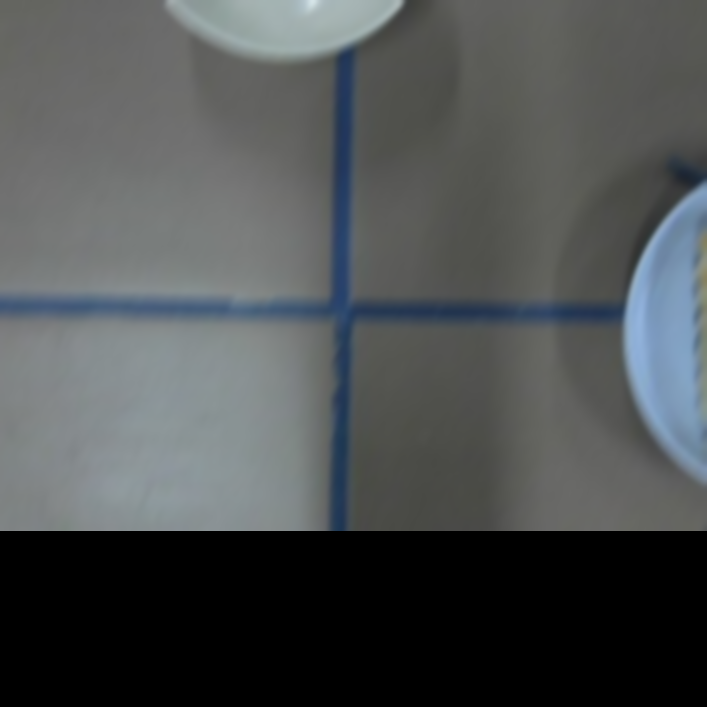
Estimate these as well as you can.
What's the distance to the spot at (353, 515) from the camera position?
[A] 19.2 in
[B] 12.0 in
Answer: [A] 19.2 in
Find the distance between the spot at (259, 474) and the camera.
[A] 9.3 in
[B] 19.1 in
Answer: [B] 19.1 in
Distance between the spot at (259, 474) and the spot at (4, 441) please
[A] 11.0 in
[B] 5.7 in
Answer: [B] 5.7 in
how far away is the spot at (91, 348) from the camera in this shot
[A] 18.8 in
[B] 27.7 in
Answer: [A] 18.8 in
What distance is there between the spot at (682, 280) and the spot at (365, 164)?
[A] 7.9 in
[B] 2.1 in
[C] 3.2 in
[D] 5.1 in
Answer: [A] 7.9 in
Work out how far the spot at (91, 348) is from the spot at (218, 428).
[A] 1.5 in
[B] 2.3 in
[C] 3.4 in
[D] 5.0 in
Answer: [C] 3.4 in
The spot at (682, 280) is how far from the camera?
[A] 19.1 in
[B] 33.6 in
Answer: [A] 19.1 in
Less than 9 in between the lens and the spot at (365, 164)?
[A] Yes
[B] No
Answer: [B] No
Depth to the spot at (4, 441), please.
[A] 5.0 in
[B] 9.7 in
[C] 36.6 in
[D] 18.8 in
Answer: [D] 18.8 in
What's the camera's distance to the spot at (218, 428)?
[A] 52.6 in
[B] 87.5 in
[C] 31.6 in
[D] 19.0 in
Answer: [D] 19.0 in
